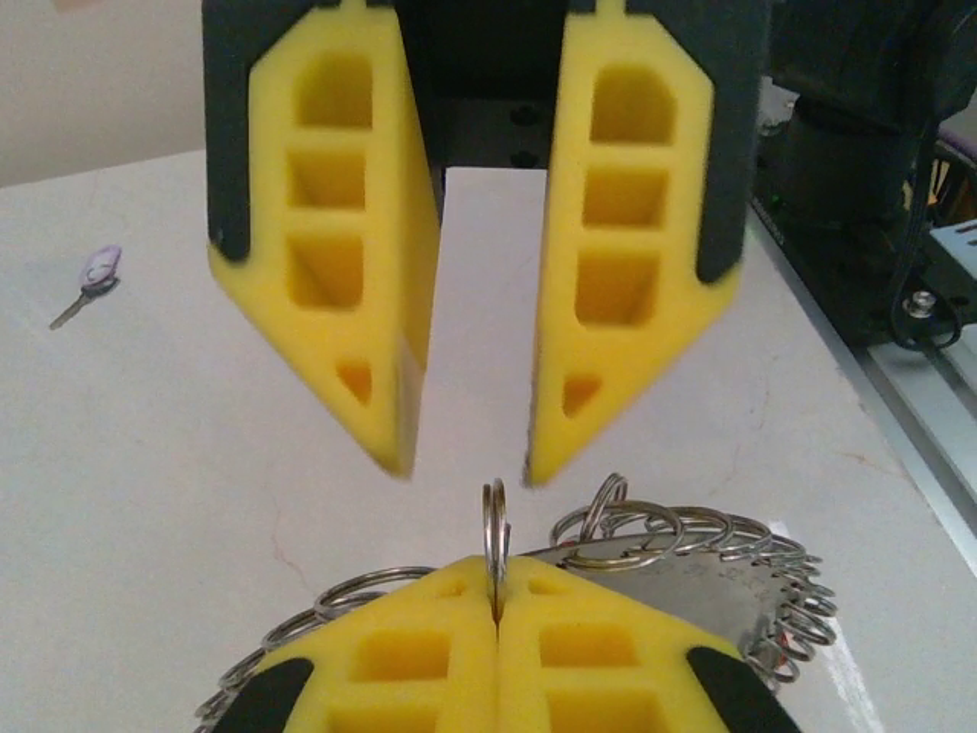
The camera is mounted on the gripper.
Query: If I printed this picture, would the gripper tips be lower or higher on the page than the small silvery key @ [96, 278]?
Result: lower
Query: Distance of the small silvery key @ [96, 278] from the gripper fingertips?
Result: 0.446m
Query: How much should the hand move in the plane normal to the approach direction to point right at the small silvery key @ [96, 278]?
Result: left 0.285m, down 0.056m
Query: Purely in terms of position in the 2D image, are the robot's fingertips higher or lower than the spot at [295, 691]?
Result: higher
